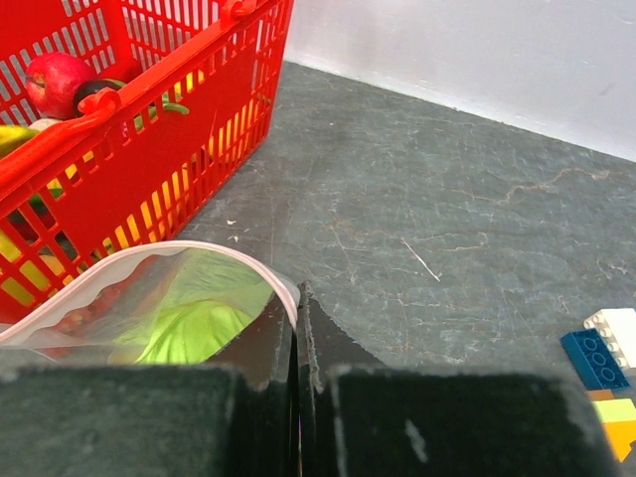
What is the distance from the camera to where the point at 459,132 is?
0.666m

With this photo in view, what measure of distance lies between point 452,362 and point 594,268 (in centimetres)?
24.2

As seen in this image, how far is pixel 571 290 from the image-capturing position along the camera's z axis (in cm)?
51.9

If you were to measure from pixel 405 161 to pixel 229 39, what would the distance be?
330 mm

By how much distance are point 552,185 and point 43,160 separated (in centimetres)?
62.3

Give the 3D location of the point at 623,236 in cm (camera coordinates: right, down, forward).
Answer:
(40.4, -0.3, 58.1)

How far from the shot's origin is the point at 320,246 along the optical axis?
51.1cm

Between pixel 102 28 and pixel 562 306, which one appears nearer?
pixel 562 306

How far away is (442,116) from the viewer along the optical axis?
0.685 m

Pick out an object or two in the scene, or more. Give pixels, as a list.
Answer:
- green cabbage-like ball (190, 329)
- pink zipper (79, 292)

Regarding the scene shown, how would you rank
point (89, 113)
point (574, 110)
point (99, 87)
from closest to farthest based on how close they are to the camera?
1. point (89, 113)
2. point (99, 87)
3. point (574, 110)

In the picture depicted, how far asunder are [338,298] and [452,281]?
5.45 inches

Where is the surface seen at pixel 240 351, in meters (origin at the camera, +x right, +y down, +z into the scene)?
(-0.015, 0.022, 0.085)

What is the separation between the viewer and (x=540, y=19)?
0.594 metres

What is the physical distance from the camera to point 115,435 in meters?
0.030

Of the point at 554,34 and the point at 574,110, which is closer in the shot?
the point at 554,34

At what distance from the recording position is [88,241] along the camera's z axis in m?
0.333

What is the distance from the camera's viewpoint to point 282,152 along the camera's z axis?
1.954ft
